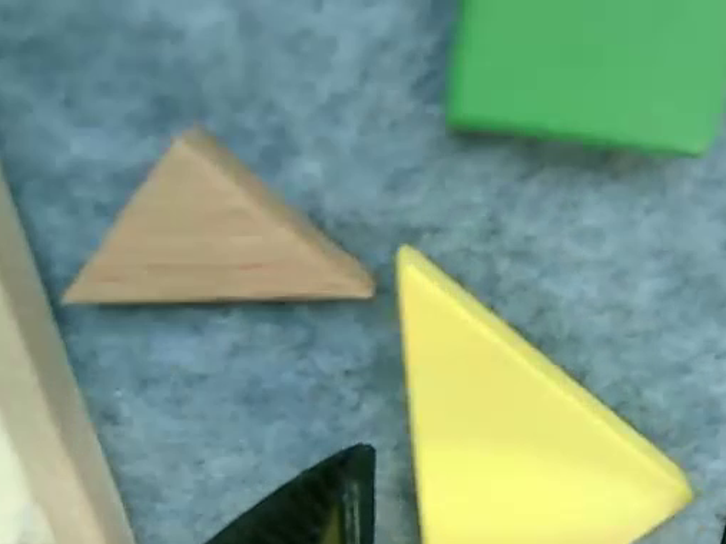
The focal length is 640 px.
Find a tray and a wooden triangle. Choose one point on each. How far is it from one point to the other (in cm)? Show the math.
Tray: at (27, 414), depth ≈ 11.0 cm
Wooden triangle: at (215, 235), depth ≈ 9.4 cm
Gap in the image plane ≈ 4.6 cm
Depth gap = 11.0 − 9.4 = 1.6 cm
Straight-line distance = √(gap in the image plane² + depth gap²) = √(4.6² + 1.6²) = 4.9 cm
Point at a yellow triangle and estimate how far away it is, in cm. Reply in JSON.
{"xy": [514, 457], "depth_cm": 10.4}
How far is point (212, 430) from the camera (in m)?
0.12
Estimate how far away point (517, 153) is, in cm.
9.6
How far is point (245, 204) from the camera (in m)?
0.09
